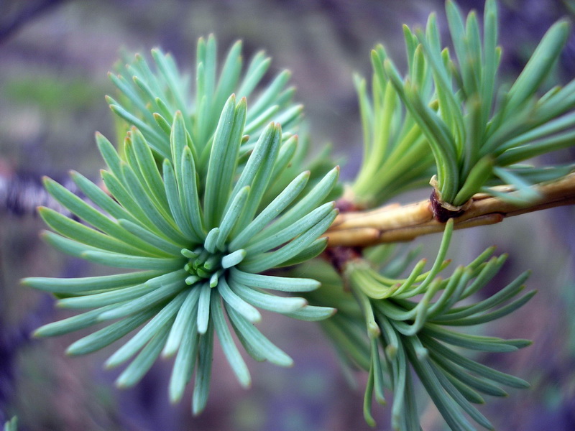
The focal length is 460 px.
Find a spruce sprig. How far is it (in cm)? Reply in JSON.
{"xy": [187, 252], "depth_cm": 5.4}
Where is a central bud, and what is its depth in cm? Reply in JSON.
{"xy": [210, 260], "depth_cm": 5.5}
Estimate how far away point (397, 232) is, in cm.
6.3
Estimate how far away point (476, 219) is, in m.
0.056
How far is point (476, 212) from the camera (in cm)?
5.5
